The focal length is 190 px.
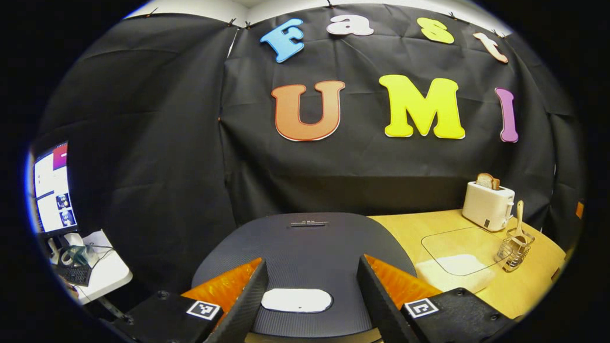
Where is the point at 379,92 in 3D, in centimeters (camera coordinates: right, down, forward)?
(28.1, -35.7, 62.6)

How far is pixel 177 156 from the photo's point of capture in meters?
0.658

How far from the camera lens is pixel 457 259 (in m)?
0.271

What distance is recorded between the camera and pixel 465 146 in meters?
0.520

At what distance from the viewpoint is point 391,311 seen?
5.8cm

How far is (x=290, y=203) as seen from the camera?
77.1cm

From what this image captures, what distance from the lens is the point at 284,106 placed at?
0.738 m

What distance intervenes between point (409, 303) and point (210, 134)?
904 millimetres

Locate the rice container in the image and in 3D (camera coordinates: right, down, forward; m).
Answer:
[457,261], at (0.344, 0.224, 0.263)

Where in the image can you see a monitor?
(52, 187)

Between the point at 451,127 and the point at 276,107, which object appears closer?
the point at 451,127

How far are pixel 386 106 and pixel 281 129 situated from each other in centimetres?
42.4

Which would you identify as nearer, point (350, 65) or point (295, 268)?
point (295, 268)

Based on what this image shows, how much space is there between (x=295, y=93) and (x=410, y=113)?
1.558 ft

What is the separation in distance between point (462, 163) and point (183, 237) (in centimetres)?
124.0

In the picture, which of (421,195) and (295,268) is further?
(421,195)

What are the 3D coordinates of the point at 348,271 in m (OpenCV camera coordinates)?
(0.037, 0.097, 0.134)

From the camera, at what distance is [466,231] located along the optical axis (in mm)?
395

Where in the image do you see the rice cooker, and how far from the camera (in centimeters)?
[305,240], 19.7 centimeters

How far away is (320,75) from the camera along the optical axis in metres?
0.705
